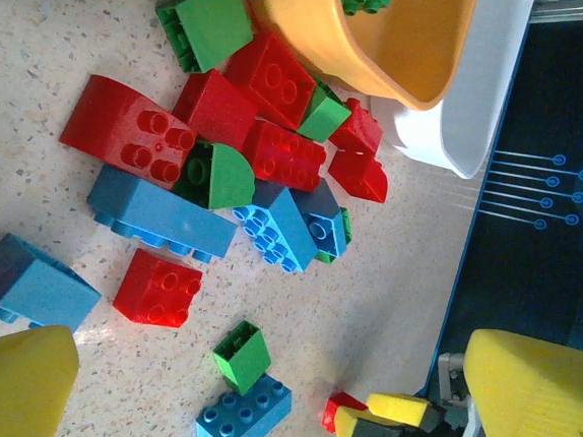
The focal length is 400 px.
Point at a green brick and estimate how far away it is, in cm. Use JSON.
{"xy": [206, 24], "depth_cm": 18.0}
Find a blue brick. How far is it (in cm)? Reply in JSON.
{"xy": [129, 205], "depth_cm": 15.5}
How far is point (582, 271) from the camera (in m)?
0.612
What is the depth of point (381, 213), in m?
0.400
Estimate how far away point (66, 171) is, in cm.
16.5
